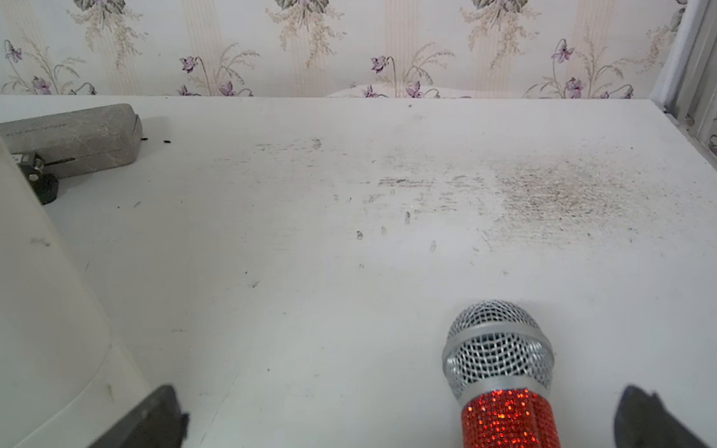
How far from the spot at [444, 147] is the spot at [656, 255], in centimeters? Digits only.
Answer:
18.8
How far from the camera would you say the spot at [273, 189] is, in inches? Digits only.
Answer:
14.3
